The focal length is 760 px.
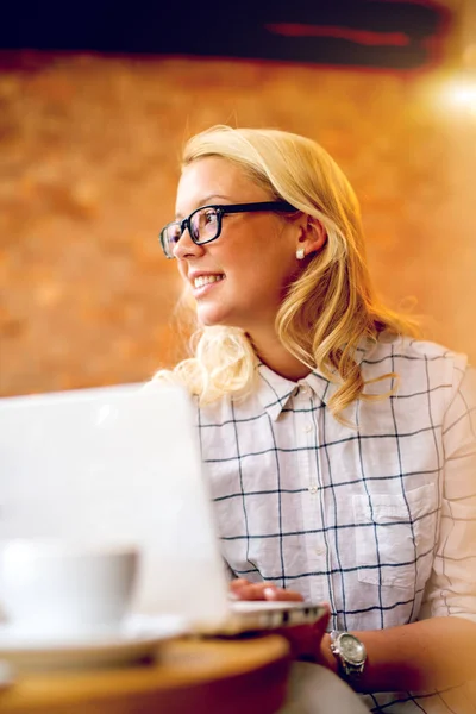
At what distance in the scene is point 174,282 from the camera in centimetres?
301

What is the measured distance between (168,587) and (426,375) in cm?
88

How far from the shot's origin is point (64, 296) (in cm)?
291

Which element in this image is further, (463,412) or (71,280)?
(71,280)

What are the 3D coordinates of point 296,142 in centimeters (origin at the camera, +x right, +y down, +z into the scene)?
(12, -43, 152)

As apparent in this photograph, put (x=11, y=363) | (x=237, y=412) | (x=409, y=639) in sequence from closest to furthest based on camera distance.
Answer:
1. (x=409, y=639)
2. (x=237, y=412)
3. (x=11, y=363)

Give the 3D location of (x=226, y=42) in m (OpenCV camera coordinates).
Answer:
(-0.04, -1.20, 2.91)

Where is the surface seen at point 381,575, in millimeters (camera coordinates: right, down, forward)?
(245, 373, 1304)

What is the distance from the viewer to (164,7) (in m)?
2.71

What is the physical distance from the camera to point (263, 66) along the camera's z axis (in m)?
3.06

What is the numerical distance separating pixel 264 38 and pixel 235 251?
5.82 feet

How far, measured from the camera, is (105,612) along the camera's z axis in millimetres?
593

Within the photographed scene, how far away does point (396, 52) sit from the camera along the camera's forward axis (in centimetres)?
299

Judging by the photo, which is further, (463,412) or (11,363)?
(11,363)

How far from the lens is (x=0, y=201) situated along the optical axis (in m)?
2.92

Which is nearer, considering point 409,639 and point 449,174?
point 409,639

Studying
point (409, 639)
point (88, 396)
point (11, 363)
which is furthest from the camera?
point (11, 363)

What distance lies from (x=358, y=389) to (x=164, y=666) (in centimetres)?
89

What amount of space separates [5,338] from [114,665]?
8.07 ft

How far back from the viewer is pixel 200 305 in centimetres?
146

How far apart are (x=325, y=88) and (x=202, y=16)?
60cm

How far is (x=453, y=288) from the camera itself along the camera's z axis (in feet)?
10.0

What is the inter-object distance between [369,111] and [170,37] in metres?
0.85
